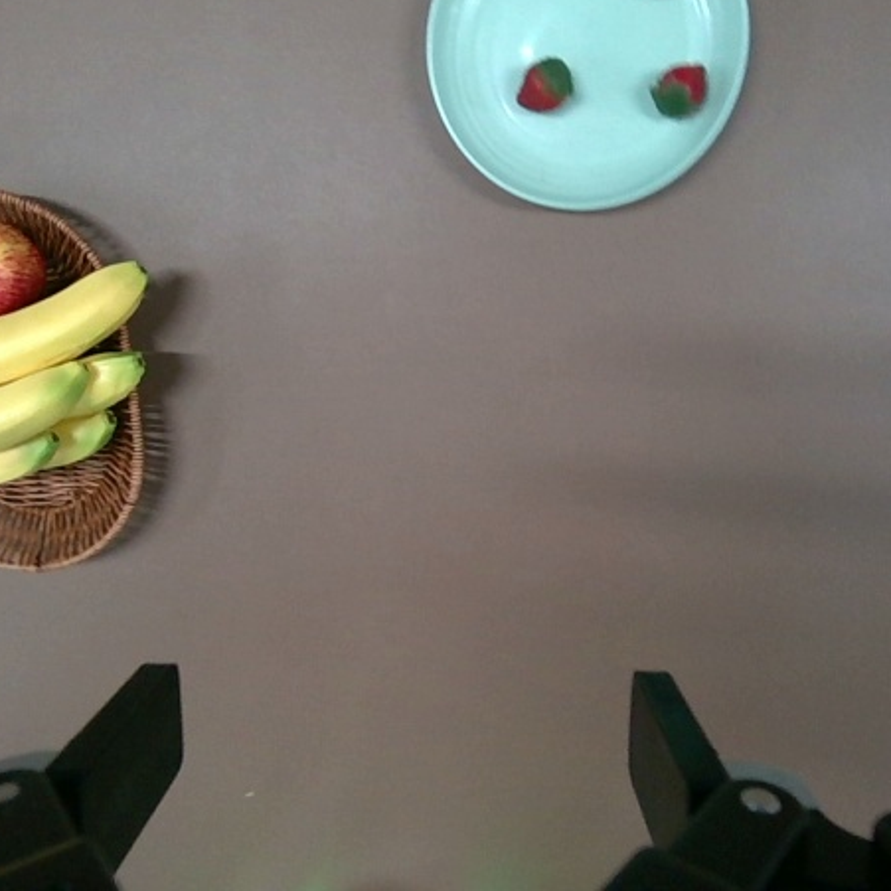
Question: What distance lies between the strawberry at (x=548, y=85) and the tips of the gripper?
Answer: The fingertips are 42.0 centimeters from the strawberry at (x=548, y=85).

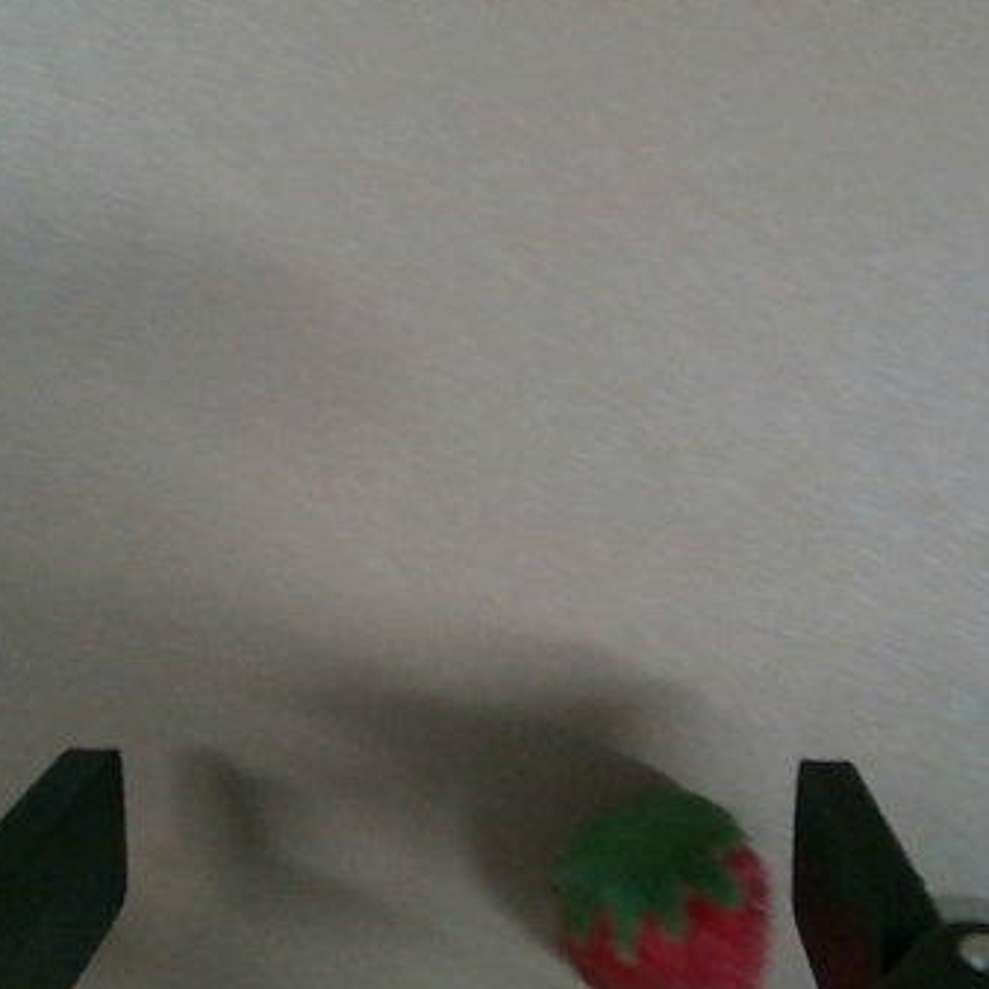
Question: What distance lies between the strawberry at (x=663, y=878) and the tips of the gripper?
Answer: The fingertips are 3.1 centimeters from the strawberry at (x=663, y=878).

